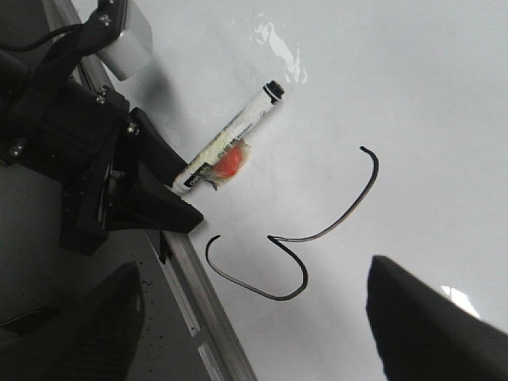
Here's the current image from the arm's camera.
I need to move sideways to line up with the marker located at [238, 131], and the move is 1.2 cm to the left.
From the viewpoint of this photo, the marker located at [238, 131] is 29.1 cm away.
